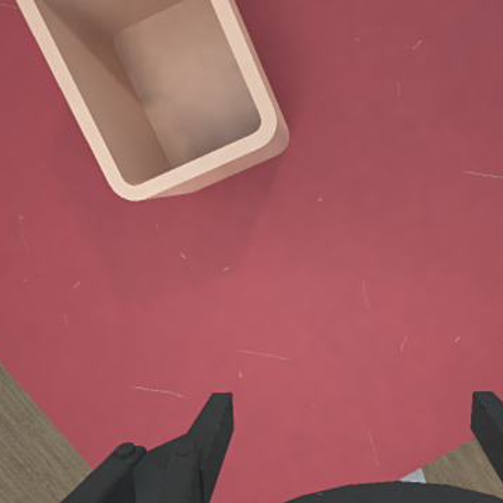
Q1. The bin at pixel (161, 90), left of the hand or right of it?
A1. Left

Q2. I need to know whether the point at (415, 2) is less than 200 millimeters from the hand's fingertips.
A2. Nope

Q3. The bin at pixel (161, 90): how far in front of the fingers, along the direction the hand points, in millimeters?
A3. 159 millimeters

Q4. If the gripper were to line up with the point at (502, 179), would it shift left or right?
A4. Right

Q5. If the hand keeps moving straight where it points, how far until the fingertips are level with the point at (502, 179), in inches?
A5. 6.3 inches

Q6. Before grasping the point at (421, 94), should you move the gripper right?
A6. Yep

